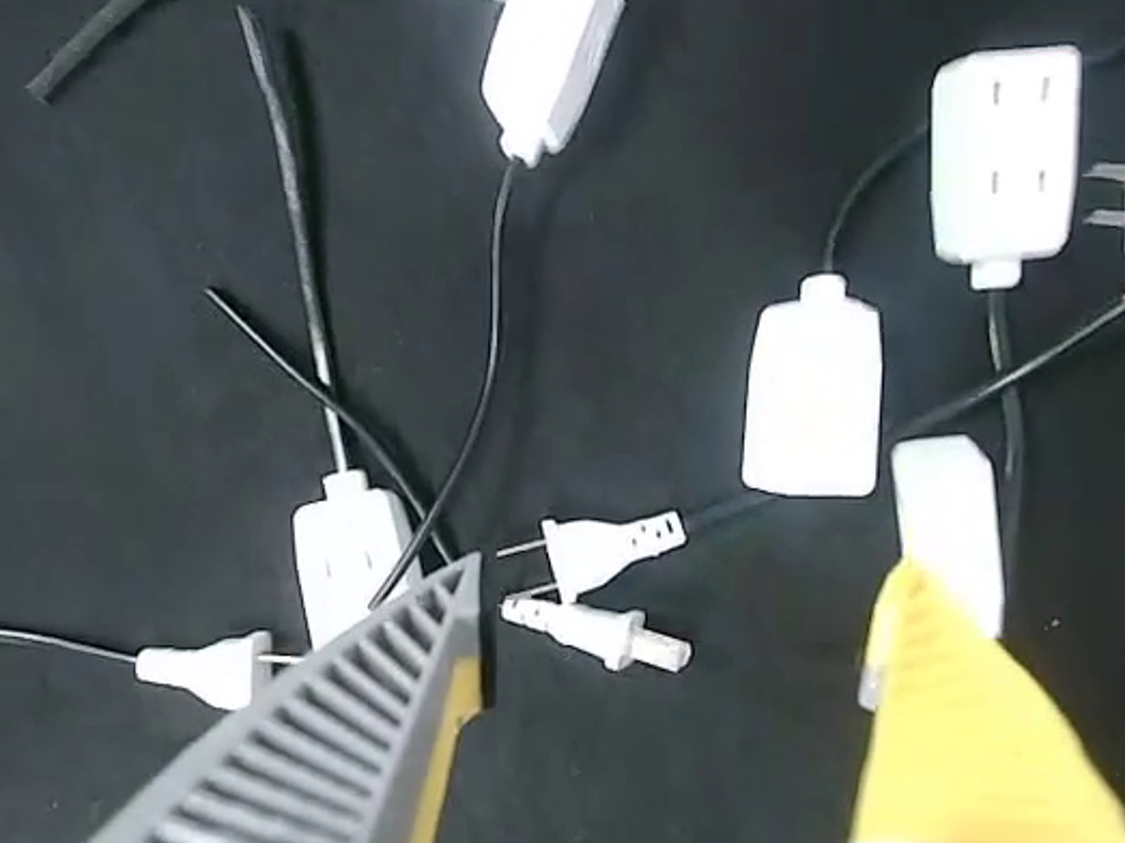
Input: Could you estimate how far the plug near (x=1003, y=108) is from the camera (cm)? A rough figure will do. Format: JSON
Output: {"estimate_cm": 24}
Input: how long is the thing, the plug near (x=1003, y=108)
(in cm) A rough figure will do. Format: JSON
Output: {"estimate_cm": 6}
